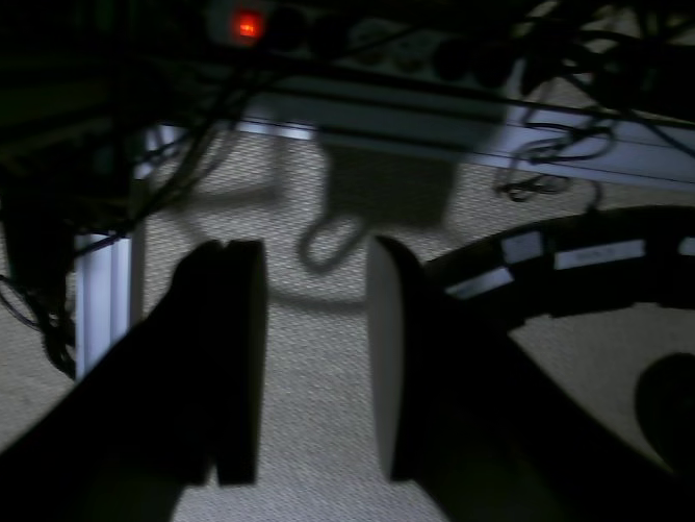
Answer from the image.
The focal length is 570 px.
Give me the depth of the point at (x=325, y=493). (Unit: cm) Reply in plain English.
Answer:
I'd estimate 81.0 cm.
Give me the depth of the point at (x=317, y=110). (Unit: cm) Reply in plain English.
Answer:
I'd estimate 56.8 cm.
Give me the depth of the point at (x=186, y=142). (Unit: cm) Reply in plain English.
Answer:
I'd estimate 57.5 cm.
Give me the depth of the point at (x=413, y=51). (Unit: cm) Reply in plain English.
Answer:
I'd estimate 56.7 cm.
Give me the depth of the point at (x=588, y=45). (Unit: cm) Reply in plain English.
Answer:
I'd estimate 56.0 cm.
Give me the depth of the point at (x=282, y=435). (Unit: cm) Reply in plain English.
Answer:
I'd estimate 76.8 cm.
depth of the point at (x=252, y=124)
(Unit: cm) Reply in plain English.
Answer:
About 56.6 cm.
